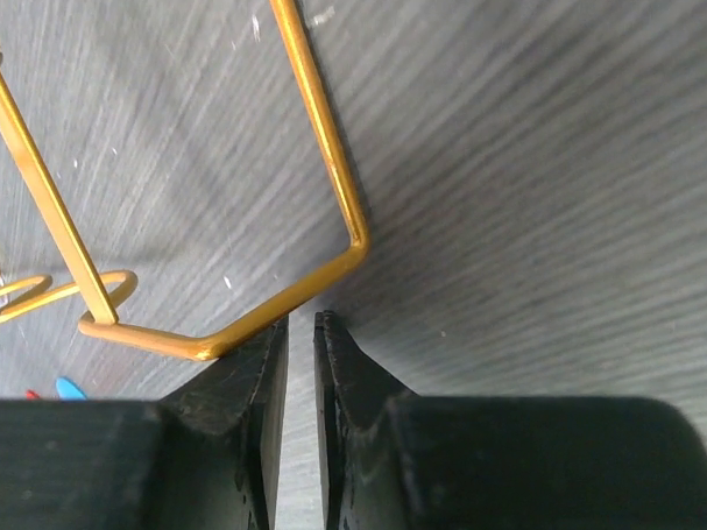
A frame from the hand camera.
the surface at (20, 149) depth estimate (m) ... 0.113
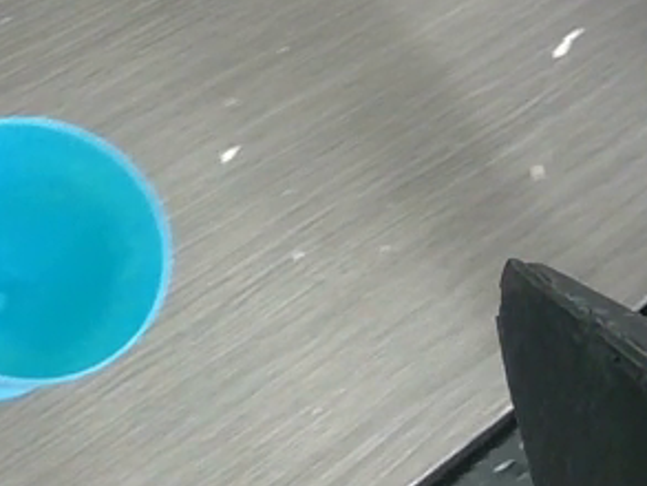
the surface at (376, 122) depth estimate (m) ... 0.527
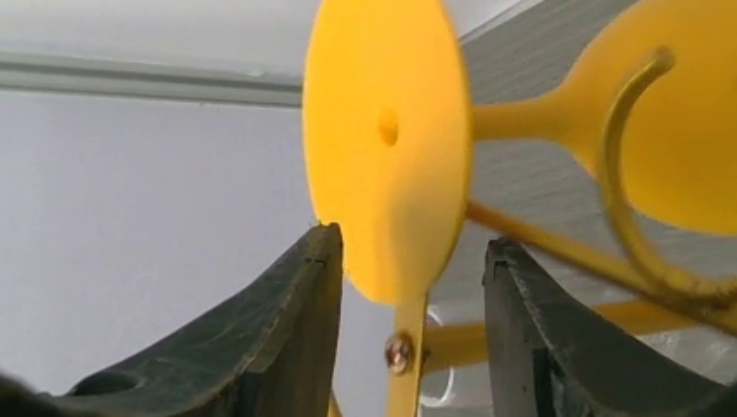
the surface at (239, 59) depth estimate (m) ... 0.781
